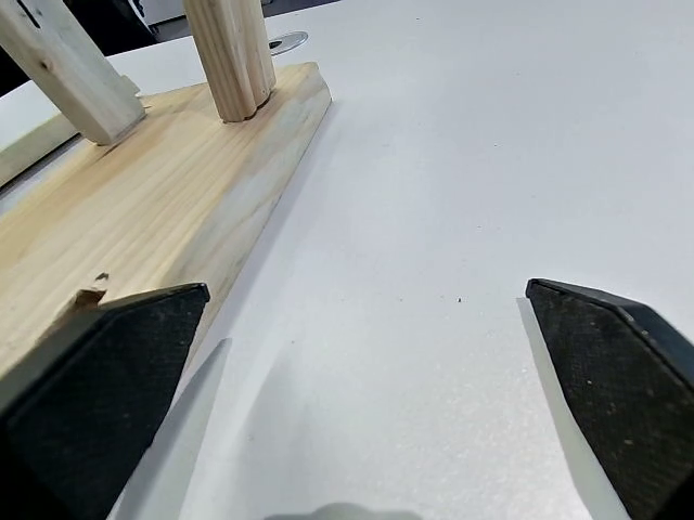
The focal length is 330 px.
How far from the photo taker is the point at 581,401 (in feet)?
0.249

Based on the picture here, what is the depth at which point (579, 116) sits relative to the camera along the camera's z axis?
7.10 inches

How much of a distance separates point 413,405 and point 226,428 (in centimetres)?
6.1

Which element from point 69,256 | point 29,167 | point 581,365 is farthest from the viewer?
point 29,167

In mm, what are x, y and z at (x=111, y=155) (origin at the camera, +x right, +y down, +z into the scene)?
(-165, -79, 218)

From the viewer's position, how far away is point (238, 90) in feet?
0.631

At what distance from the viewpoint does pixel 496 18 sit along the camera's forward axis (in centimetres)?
29.8

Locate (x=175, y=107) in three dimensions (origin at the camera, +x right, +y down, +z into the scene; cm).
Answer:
(-13.9, -12.5, 24.7)

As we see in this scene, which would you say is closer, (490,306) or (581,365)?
(581,365)

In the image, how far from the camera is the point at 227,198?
0.149 metres

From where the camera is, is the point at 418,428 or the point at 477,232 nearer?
the point at 418,428

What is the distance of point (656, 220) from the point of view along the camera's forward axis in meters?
0.126

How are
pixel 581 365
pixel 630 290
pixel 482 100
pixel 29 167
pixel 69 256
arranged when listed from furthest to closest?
pixel 29 167, pixel 482 100, pixel 69 256, pixel 630 290, pixel 581 365

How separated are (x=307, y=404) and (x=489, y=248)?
0.300ft

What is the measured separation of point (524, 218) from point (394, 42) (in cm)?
26.8

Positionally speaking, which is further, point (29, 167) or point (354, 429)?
point (29, 167)

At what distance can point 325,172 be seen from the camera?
0.675 feet

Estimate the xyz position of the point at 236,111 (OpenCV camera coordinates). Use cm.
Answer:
(-7.5, -9.9, 19.9)

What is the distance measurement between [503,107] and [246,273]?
180mm

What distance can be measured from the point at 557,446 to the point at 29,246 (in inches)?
9.14

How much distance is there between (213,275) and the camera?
14.0 cm

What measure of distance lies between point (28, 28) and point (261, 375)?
9.66 inches

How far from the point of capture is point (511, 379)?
9.8 centimetres
